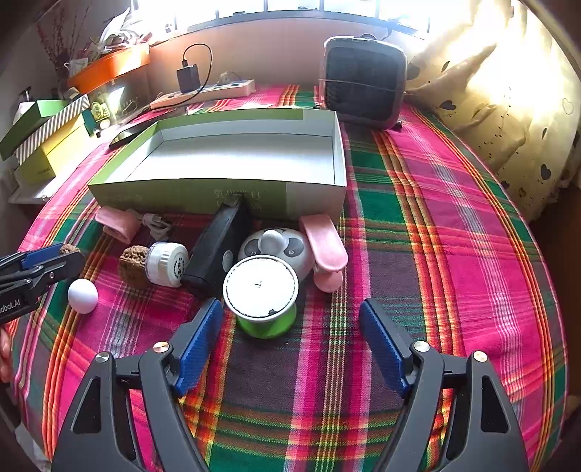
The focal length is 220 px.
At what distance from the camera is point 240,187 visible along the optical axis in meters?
0.14

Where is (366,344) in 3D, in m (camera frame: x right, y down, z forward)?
(0.043, 0.055, 0.108)

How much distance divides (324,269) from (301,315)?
2.9 cm

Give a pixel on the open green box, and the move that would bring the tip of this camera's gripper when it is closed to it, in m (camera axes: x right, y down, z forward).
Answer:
[218,196], offset (-0.051, -0.070, 0.021)

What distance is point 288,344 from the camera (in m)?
0.11

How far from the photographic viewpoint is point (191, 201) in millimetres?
156

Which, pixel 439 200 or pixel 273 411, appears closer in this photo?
pixel 273 411

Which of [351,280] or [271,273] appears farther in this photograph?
[351,280]

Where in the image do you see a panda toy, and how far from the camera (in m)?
(291, 247), 0.122 m

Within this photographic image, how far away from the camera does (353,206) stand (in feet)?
0.56

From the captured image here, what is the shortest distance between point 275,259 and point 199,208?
9.1cm

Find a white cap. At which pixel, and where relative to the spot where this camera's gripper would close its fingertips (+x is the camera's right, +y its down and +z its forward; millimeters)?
(167, 263), offset (-69, -25, -18)

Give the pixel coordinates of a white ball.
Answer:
(82, 296)

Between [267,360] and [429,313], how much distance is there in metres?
0.10

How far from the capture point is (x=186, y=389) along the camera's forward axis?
0.199ft

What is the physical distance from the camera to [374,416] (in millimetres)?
82

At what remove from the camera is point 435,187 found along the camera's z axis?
192 millimetres

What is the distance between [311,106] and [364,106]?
0.392 feet

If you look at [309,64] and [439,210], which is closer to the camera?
[439,210]

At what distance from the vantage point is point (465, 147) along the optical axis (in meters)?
0.28

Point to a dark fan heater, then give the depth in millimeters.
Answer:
(363, 84), 221 millimeters

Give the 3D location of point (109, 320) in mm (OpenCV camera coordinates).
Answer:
(-125, 54, 112)

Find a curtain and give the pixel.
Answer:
[508, 91]
